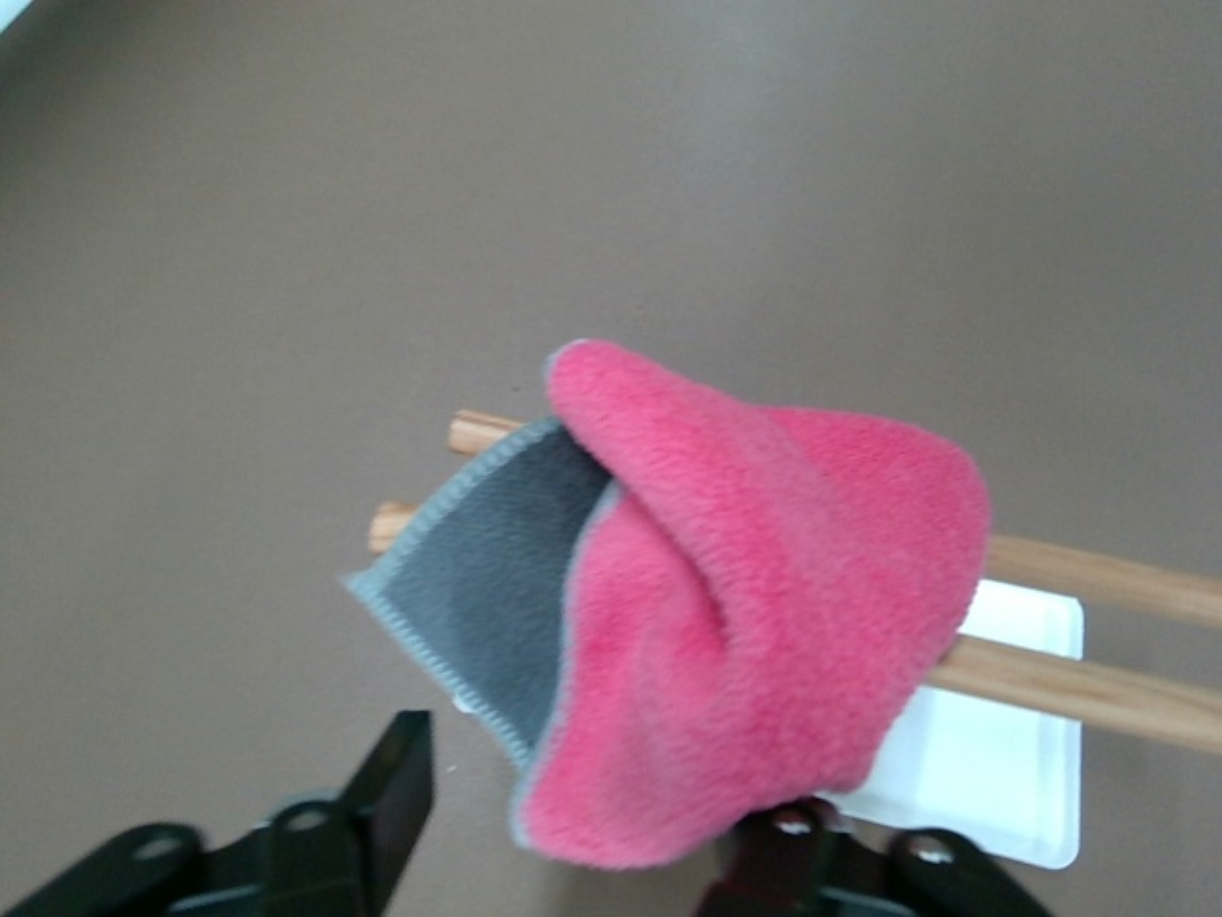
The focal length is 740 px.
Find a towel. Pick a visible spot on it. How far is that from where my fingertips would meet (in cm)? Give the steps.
Where the fingertips would meet: pixel (570, 746), depth ≈ 16.4 cm
Towel: pixel (690, 593), depth ≈ 13.2 cm
Forward = object depth - fingertip depth = 13.2 - 16.4 = -3.2 cm
Right of the fingertips ≈ 2.3 cm
Down from the fingertips ≈ -4.0 cm
Total distance = sqrt(forward^2 + right^2 + down^2) = sqrt((-3.2)^2 + 2.3^2 + (-4.0)^2) = 5.6 cm
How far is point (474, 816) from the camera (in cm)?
27.4
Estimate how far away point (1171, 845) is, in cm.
26.1
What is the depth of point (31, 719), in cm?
29.2
